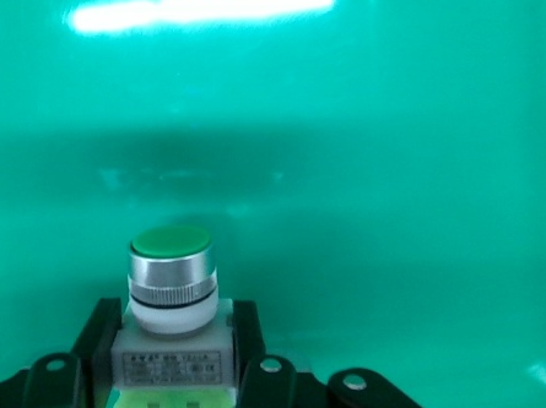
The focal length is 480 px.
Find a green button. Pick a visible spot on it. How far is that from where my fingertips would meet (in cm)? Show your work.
Where the fingertips would meet: pixel (175, 327), depth ≈ 16.4 cm
Green button: pixel (169, 240), depth ≈ 14.9 cm
Ahead = object depth - fingertip depth = 14.9 - 16.4 = -1.5 cm
Right of the fingertips ≈ -0.1 cm
Down from the fingertips ≈ -3.3 cm
Distance = √(ahead² + right² + down²) = √((-1.5)² + (-0.1)² + (-3.3)²) = 3.6 cm
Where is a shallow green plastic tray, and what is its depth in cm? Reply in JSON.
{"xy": [317, 55], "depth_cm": 18.9}
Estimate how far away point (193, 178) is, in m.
0.20
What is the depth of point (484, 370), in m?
0.21
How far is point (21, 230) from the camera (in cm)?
19.8
